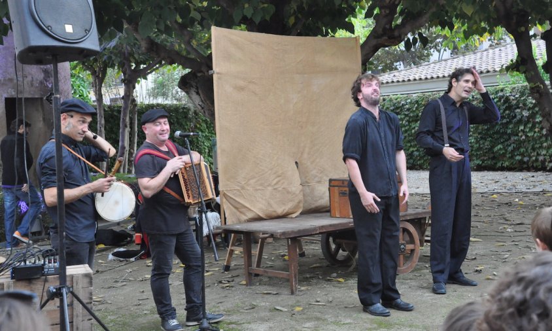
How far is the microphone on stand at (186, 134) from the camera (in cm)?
475.4
